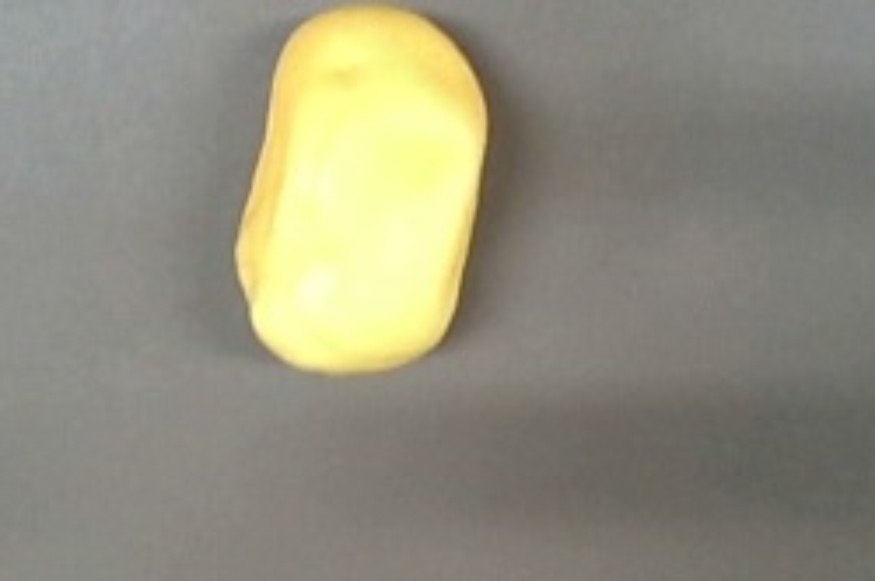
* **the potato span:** 8.9cm
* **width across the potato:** 5.4cm
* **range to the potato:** 31.4cm
